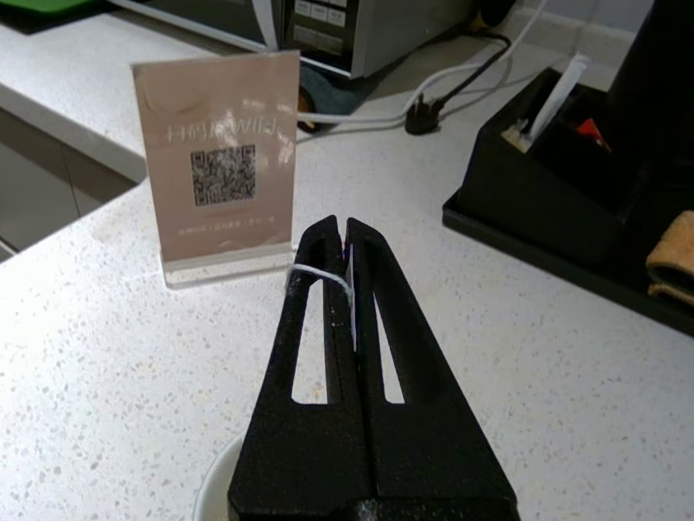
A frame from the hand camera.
Operator: What distance is there between point (117, 97) and point (120, 365) (centimetres)?
Robot: 38.0 cm
Operator: Depth order question: does point (241, 85) come after point (188, 14) going away from the camera?
Robot: no
Operator: From the camera's viewpoint, is point (120, 365) closer in than point (33, 240)?
Robot: yes
Operator: Which has the larger depth value, point (201, 457) or point (117, 97)?
Robot: point (117, 97)
Operator: Is point (610, 69) less than 30 cm out from the lens?
Robot: no
Operator: How far is point (33, 240) to point (610, 69) (centimetres)?
Robot: 91.1 cm
Operator: What is the Euclidean distance between point (241, 85) and point (188, 14) (centimetres)?
Robot: 42.4 cm
